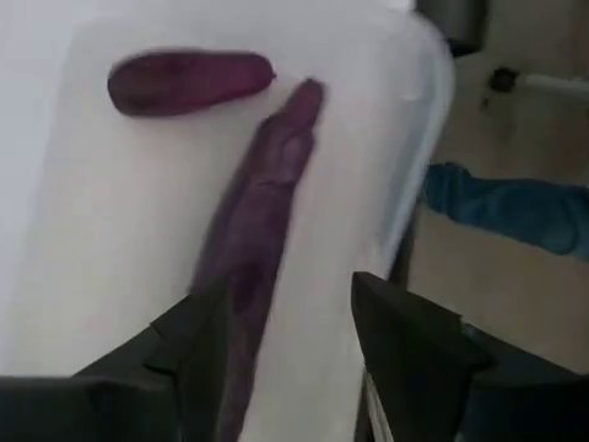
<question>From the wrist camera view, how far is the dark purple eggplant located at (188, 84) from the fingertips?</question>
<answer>87 millimetres</answer>
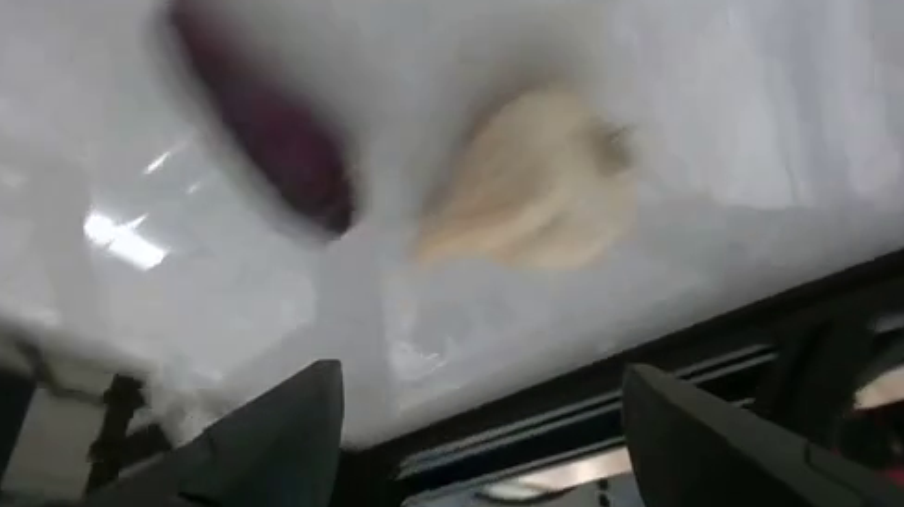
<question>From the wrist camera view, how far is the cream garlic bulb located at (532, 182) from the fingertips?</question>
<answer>44 millimetres</answer>
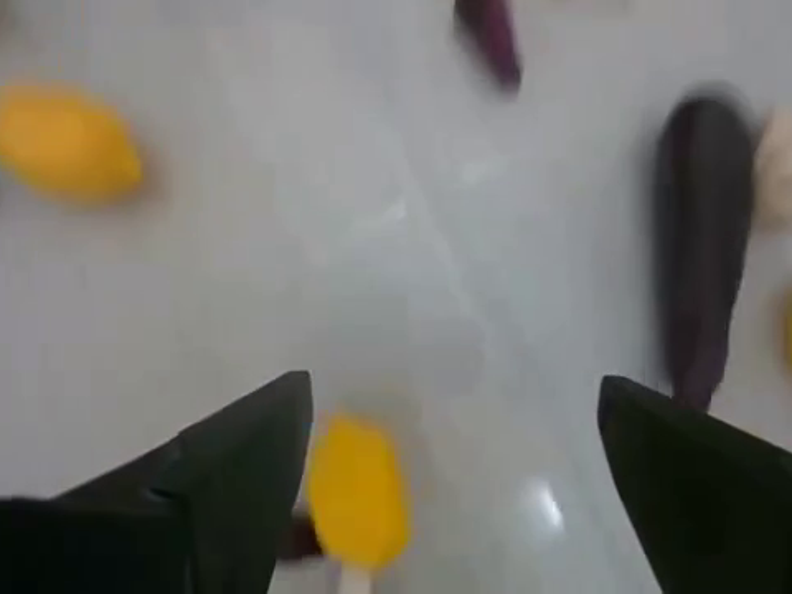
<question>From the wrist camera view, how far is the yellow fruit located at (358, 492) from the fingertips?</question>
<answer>144 millimetres</answer>
